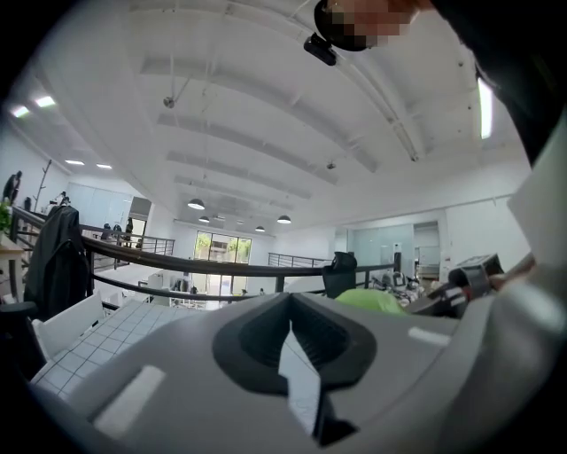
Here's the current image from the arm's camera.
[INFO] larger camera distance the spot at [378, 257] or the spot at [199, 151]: spot at [378, 257]
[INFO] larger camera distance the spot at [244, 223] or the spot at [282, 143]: spot at [244, 223]
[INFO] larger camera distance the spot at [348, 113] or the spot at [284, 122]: spot at [284, 122]
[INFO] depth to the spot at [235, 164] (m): 3.78
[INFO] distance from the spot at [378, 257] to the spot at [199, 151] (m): 7.00
